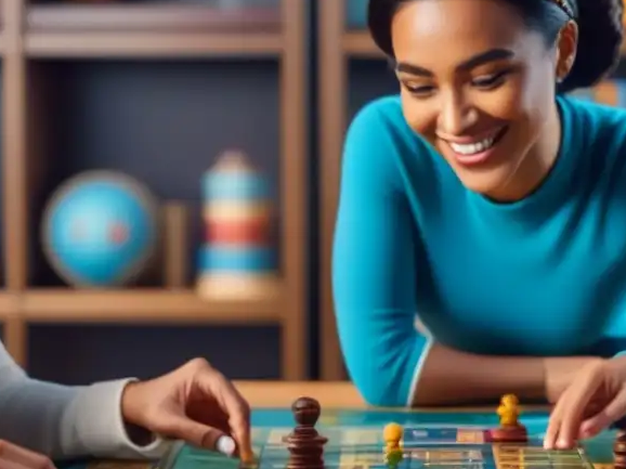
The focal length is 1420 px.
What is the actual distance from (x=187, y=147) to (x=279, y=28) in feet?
1.31

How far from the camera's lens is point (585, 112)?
1484 millimetres

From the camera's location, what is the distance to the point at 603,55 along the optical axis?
1.44 meters

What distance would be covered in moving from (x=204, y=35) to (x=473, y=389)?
1.48 metres

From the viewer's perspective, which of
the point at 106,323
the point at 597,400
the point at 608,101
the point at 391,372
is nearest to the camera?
the point at 597,400

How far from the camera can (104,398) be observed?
1194 millimetres

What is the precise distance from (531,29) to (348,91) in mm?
1676

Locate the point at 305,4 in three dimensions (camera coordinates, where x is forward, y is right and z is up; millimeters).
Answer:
(2735, -13, 440)

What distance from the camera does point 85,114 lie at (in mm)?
3013

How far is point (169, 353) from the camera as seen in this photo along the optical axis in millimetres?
3077

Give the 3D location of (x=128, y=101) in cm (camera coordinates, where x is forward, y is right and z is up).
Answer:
(300, -38, 28)

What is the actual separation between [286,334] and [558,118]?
4.53 feet

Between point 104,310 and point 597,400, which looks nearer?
point 597,400

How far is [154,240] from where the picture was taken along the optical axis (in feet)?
9.35

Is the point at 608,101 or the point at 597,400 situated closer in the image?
the point at 597,400

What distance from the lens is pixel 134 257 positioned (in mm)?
2792

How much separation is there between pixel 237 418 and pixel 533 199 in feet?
1.46

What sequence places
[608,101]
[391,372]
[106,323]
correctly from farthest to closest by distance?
[106,323], [608,101], [391,372]

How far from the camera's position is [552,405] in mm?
1410

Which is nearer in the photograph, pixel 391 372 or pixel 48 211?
pixel 391 372

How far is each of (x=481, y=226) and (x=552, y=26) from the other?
254mm

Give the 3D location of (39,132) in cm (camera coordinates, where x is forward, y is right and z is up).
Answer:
(290, -55, 20)

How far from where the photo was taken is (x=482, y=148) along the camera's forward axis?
4.28 feet
